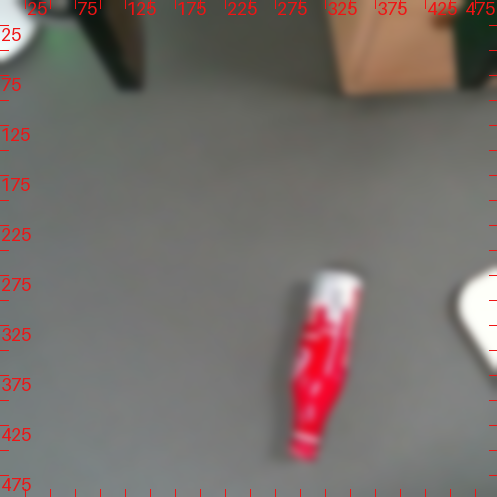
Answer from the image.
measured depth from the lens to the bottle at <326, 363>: 49.8 cm
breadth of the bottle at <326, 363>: 5.0 cm
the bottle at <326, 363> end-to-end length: 18.4 cm
